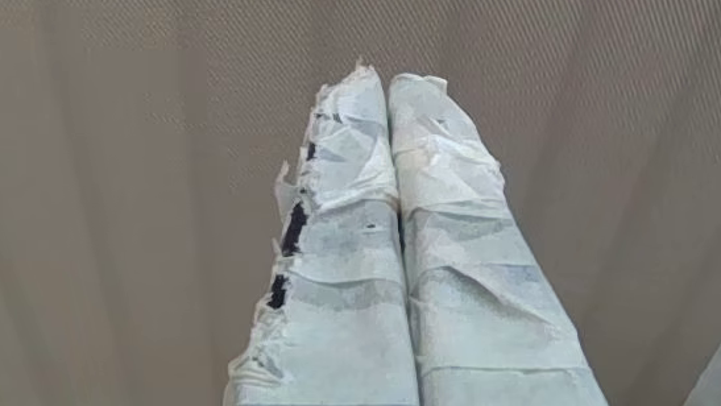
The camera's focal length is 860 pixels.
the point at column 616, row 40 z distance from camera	29 centimeters
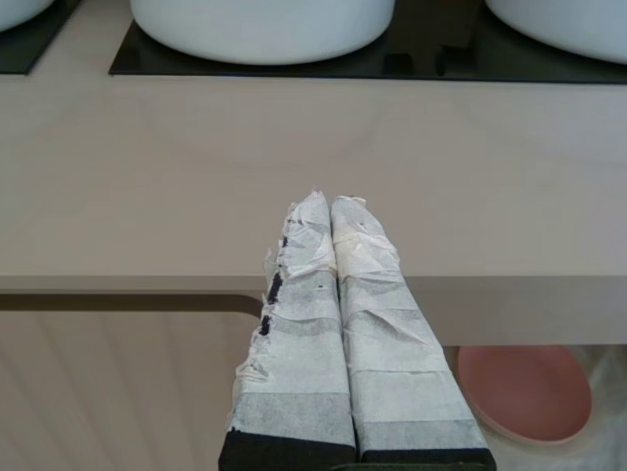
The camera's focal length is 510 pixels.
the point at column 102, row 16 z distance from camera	61 centimeters
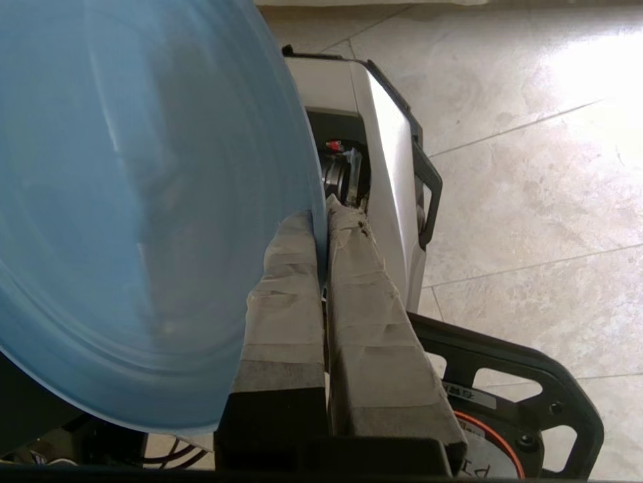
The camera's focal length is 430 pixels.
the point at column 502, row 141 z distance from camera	100 centimeters
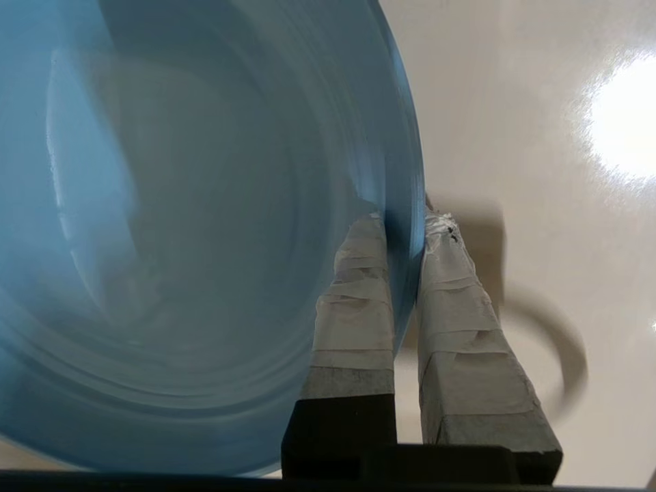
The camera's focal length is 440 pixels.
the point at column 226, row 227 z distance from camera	19 centimeters
